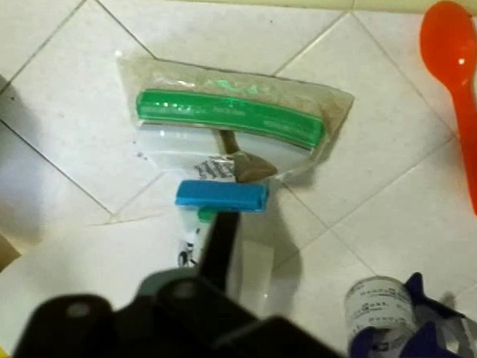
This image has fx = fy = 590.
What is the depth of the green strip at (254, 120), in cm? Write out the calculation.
True size ~ 11.2 cm
Edge pixels: (136, 100), (323, 132)
Size in the image = sqrt((323 - 136)**2 + (132 - 100)**2) = 190 px
Distance from the camera = focal length * true size / size in the image = 590 * 11.2 / 190 = 34.8 cm
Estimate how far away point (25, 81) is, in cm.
37.5
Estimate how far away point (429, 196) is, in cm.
40.5
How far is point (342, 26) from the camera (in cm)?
35.4
